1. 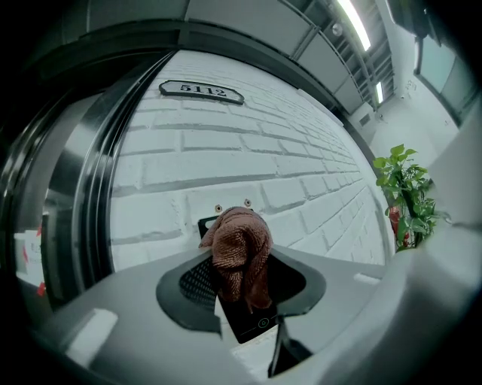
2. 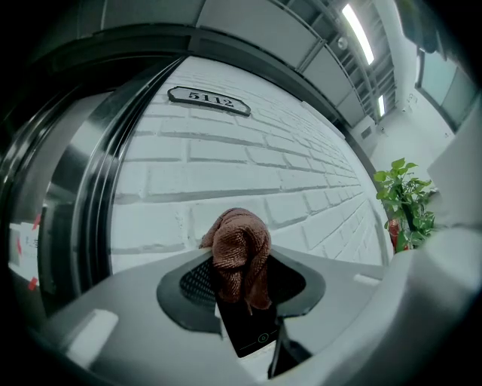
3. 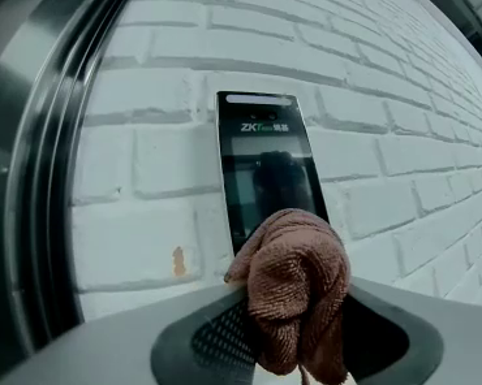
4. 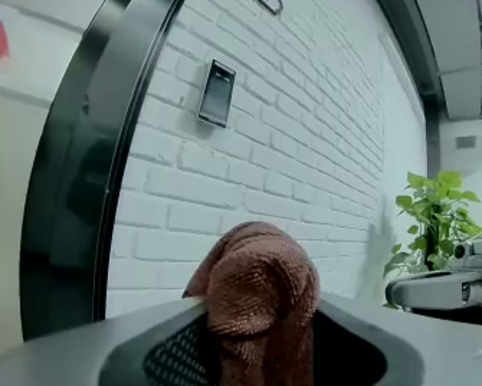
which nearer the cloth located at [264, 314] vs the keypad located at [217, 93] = cloth
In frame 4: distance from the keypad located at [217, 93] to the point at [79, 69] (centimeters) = 28.0
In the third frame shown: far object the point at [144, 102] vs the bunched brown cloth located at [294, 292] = point at [144, 102]
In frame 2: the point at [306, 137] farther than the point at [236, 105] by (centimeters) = 17.4
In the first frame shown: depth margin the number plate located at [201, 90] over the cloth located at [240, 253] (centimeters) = 17.7
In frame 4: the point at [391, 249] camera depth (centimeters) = 136.4
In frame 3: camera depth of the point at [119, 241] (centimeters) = 13.5
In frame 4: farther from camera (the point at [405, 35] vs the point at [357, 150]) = point at [405, 35]
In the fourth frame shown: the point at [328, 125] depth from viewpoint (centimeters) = 81.0
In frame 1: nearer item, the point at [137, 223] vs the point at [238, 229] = point at [238, 229]
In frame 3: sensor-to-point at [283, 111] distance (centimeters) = 15.1
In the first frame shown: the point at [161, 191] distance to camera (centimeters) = 13.4
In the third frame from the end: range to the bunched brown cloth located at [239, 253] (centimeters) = 8.3
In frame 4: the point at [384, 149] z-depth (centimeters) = 127.8
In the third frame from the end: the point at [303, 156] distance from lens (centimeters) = 35.9
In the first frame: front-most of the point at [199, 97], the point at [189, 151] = point at [189, 151]
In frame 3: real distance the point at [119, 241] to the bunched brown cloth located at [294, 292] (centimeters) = 12.3
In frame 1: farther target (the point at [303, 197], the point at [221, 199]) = point at [303, 197]
